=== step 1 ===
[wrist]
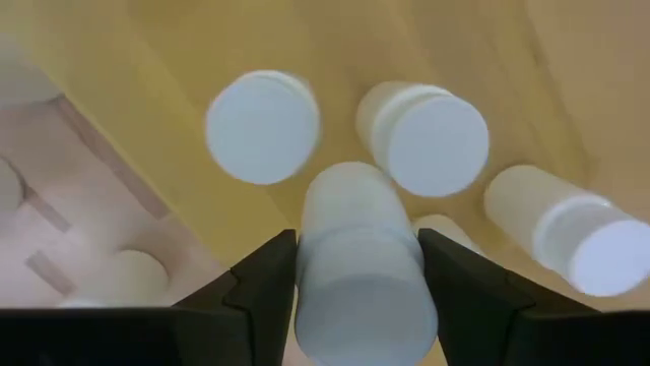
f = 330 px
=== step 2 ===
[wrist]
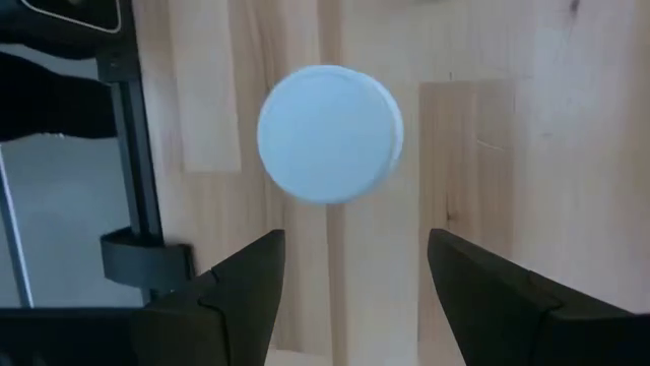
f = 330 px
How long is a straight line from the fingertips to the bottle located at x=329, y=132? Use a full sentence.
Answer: The distance from the fingertips to the bottle located at x=329, y=132 is 43 mm.
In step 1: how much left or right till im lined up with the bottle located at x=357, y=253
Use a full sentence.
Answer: For the fingers to line up with the bottle located at x=357, y=253, the hand should shift 3 mm to the left.
